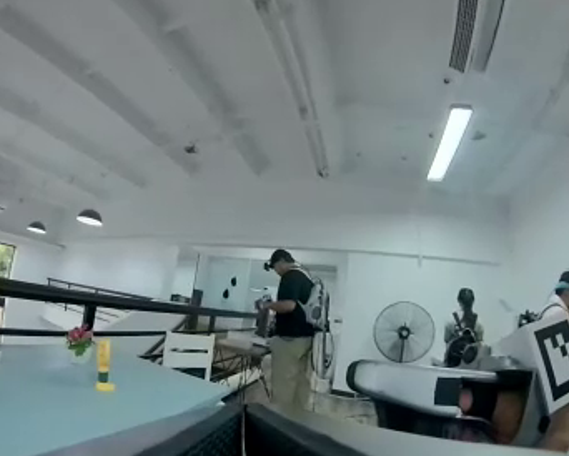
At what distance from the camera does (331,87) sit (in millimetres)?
2745

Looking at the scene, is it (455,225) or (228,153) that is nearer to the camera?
(455,225)

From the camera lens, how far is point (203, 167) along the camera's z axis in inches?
191.94

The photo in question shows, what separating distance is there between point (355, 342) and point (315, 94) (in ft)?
10.714

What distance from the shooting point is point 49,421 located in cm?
28.1

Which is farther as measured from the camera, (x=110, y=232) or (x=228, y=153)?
(x=110, y=232)

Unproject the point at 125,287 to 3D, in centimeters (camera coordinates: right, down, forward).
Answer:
(-347.4, 120.4, 471.6)

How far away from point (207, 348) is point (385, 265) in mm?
2962

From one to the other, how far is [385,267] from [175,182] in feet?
14.813

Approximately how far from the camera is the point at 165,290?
15.231 feet

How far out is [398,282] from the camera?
353.6 centimetres

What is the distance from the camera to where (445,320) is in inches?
124.51

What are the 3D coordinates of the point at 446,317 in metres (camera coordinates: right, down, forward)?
(2.314, 1.134, 3.175)

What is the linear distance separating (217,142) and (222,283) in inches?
138.29

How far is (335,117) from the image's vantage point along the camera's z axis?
3184 millimetres

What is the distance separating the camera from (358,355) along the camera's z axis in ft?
10.888

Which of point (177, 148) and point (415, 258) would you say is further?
point (177, 148)
